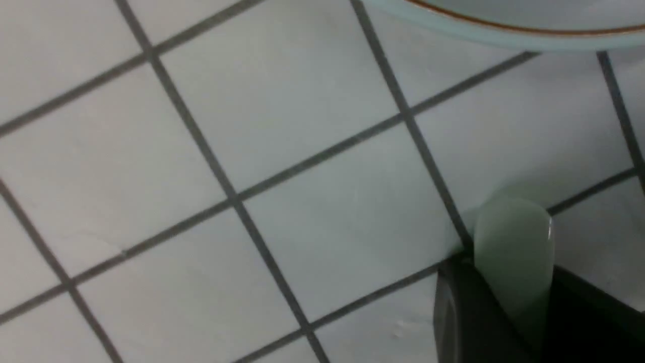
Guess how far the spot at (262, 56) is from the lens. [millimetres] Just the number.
100

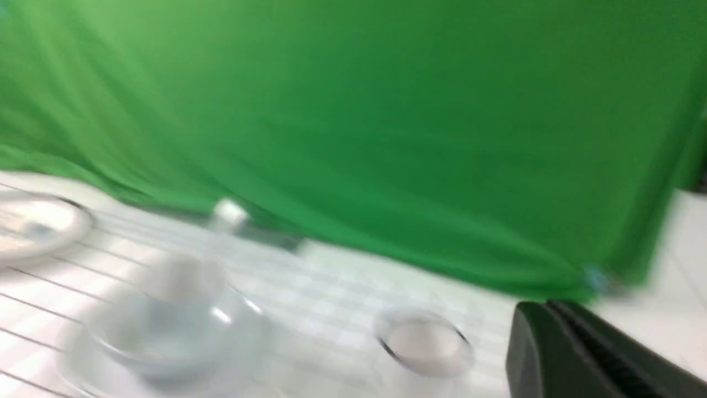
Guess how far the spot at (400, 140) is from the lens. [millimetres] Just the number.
658

